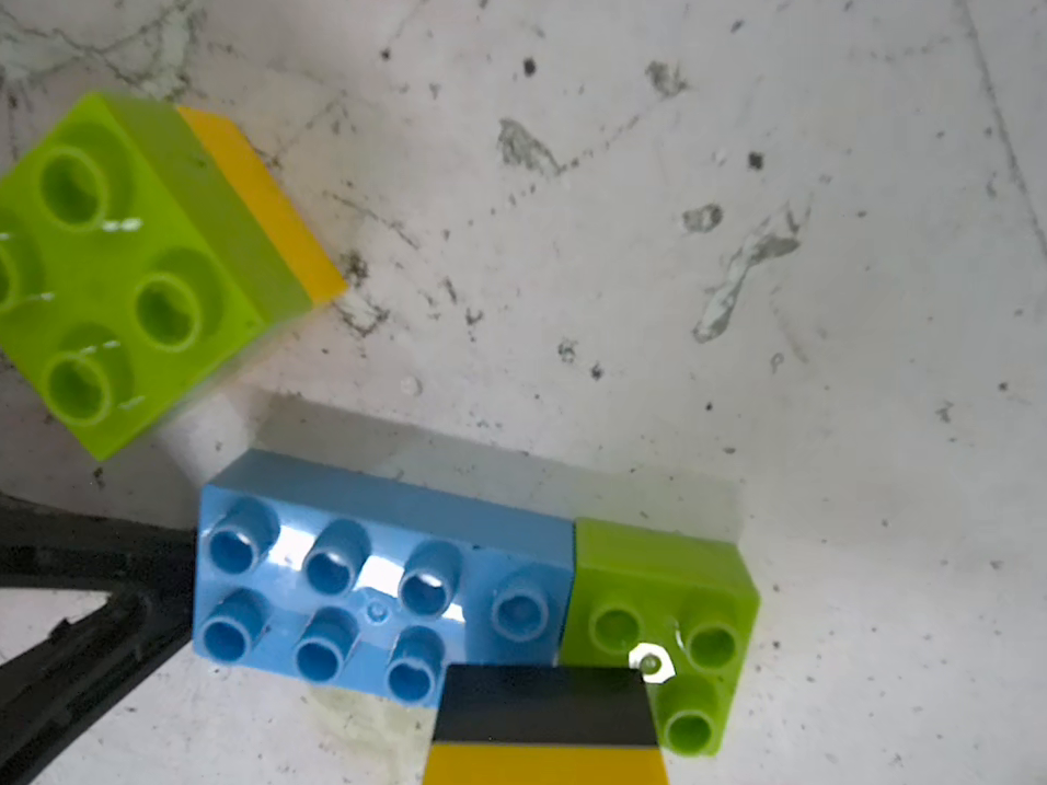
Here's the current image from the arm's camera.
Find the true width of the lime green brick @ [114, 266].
3.5 cm
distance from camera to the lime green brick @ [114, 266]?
9.2 cm
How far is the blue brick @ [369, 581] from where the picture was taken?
12.5 cm
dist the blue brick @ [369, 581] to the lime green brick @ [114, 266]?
5.8 cm
